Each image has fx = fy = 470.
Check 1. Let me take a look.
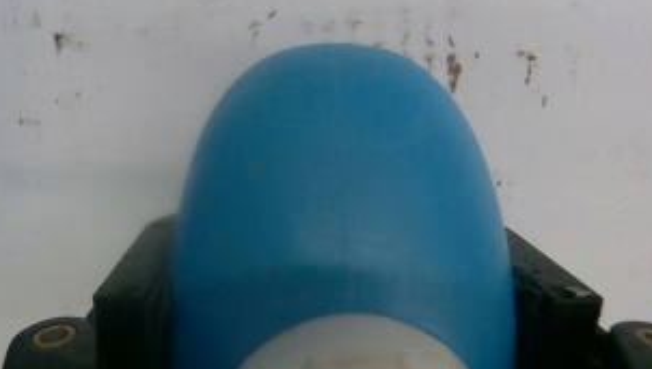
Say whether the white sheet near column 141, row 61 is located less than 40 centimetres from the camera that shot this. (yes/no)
yes
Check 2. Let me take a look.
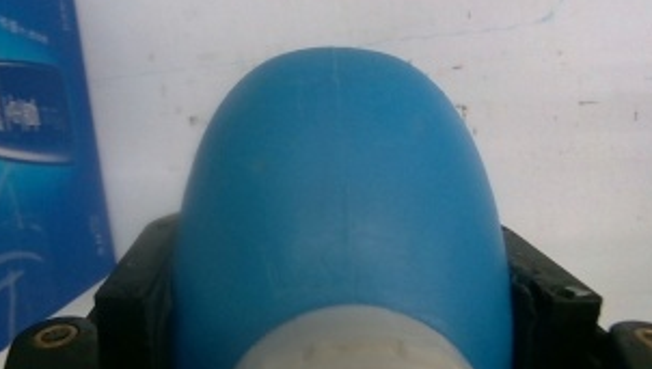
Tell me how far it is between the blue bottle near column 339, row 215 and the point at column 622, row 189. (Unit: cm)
41.1
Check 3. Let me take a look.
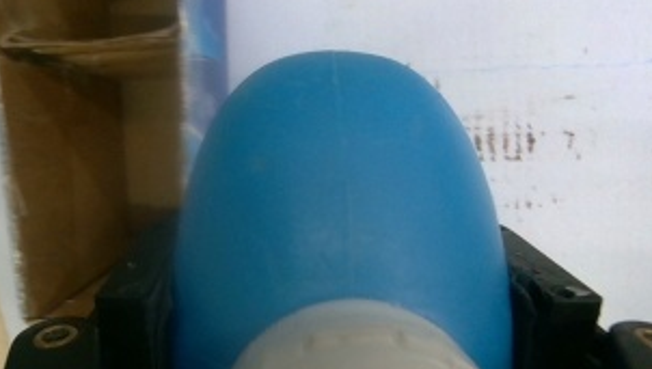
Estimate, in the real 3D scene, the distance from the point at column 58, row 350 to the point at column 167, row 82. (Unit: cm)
35.9
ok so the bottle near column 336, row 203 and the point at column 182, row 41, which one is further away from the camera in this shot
point at column 182, row 41
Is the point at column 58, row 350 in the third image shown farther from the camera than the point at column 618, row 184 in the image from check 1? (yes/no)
no
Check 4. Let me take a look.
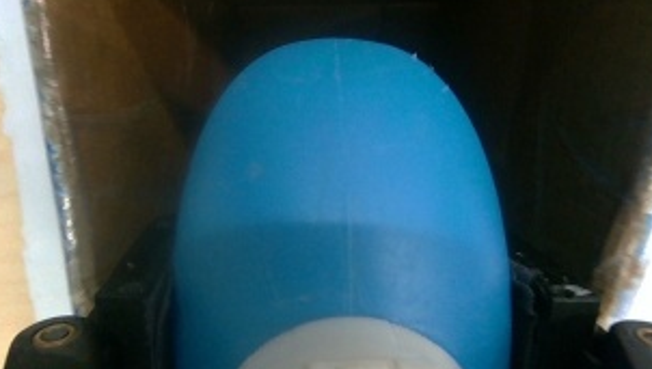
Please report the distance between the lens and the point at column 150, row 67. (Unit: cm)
11.3
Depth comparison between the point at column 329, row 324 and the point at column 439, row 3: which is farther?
point at column 439, row 3
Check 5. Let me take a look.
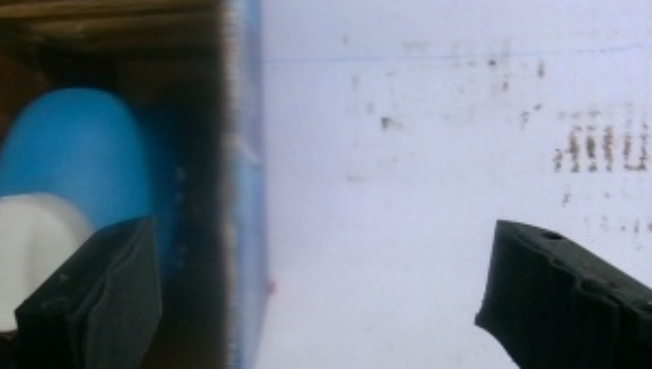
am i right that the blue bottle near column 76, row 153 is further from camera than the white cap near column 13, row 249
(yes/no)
yes
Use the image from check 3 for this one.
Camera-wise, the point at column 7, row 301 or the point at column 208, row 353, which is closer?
point at column 208, row 353
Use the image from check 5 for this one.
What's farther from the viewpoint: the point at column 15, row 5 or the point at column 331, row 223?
point at column 331, row 223
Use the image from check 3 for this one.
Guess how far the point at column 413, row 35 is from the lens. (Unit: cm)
41.0
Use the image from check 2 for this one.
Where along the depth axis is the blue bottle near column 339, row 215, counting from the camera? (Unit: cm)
7.2
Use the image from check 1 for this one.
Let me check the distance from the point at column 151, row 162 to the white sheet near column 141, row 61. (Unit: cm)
4.7
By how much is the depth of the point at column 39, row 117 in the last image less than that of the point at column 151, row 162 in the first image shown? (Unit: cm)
7.5
